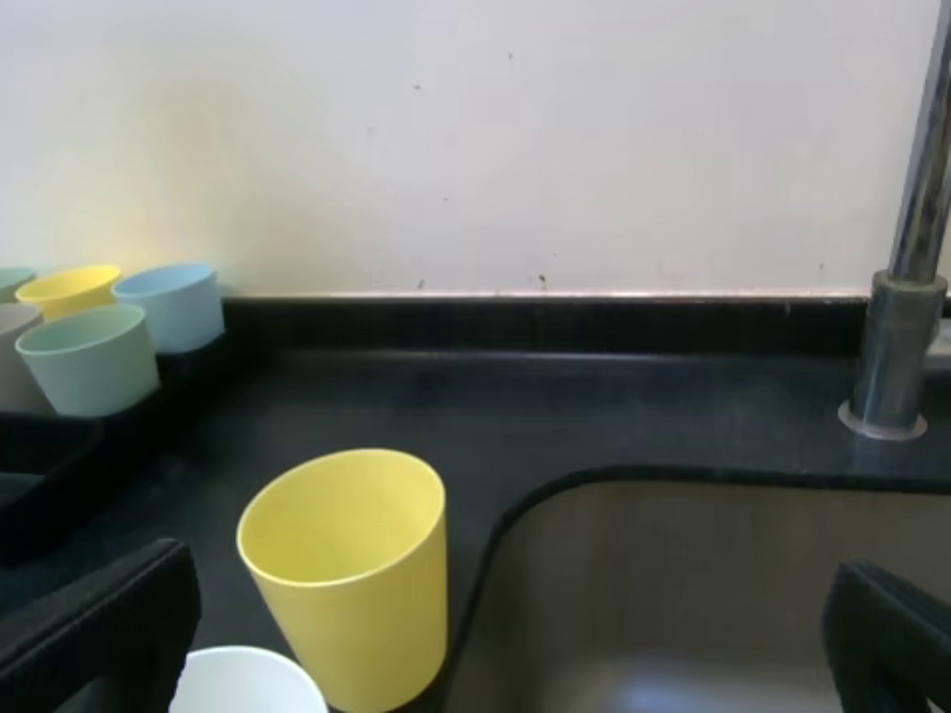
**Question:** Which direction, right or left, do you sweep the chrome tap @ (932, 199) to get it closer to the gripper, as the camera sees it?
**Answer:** left

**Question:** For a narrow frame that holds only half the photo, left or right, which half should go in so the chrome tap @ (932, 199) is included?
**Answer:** right

